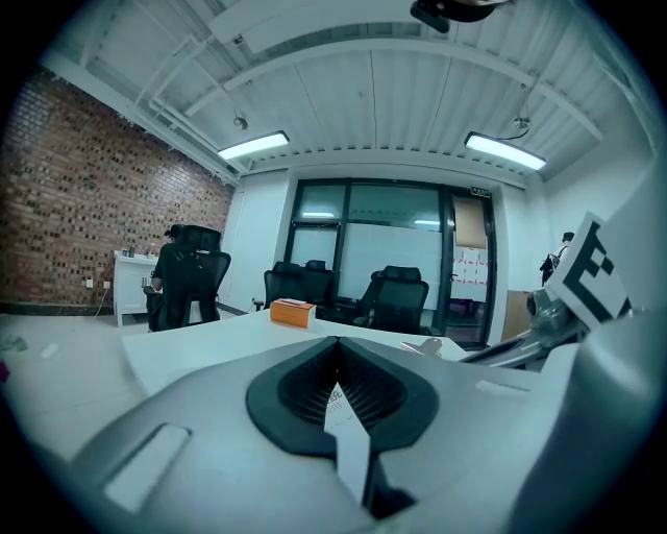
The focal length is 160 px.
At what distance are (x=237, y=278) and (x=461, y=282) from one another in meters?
3.659

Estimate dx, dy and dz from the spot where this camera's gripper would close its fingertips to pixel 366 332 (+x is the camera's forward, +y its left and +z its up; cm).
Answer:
(44.9, -10.9, -21.3)

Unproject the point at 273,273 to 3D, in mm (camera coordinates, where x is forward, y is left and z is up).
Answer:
(1735, 716, -135)

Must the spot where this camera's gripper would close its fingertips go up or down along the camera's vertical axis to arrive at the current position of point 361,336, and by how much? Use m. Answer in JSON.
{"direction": "down", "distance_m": 0.204}

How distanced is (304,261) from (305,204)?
1.030 meters

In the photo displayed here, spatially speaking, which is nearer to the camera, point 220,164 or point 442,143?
point 442,143

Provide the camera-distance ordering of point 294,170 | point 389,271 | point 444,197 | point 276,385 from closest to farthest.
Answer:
point 276,385 → point 389,271 → point 444,197 → point 294,170

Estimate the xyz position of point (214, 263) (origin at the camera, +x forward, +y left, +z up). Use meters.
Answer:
(0.909, 0.823, -0.009)

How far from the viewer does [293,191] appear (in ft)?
8.600

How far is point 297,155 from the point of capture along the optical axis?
2.371m

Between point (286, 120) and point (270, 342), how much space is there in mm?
2526

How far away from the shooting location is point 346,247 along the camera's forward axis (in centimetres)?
247.5

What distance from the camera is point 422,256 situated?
2208mm

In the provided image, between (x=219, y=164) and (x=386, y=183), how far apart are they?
9.883ft

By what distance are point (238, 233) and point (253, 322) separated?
2.679 metres

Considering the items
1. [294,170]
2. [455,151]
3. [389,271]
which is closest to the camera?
[389,271]

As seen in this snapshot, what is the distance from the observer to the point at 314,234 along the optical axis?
2.600 m

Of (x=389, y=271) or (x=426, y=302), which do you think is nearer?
(x=389, y=271)

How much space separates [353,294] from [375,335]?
1863 millimetres

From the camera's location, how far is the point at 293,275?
1.834 metres

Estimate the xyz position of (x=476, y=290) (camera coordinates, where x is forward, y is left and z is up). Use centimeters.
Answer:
(192.5, -218.6, -44.1)

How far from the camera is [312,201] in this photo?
8.838 ft

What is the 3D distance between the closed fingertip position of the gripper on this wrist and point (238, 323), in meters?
0.482

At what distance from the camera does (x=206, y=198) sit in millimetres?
2205

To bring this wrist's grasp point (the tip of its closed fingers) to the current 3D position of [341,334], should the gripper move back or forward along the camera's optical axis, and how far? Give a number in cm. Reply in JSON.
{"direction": "forward", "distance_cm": 39.9}

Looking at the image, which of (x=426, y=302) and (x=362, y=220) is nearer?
(x=426, y=302)

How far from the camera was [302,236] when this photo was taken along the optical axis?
2.643 meters
